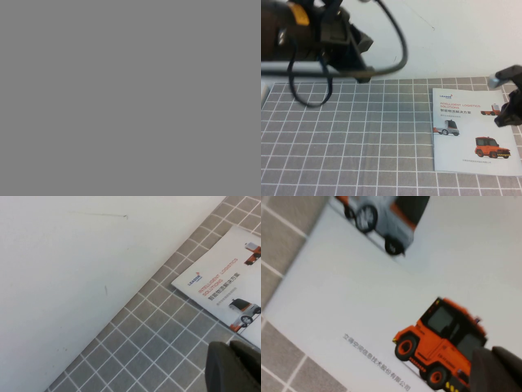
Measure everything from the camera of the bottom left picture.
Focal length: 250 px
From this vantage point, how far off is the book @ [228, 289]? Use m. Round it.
The depth is 0.54 m.
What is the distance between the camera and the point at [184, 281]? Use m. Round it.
Roughly 0.59 m from the viewpoint.
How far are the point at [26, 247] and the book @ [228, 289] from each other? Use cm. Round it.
It comes to 42 cm.
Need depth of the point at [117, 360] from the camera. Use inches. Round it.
About 21 in from the camera.
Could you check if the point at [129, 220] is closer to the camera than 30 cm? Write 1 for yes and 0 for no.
0
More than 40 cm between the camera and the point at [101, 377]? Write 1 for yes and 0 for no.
1
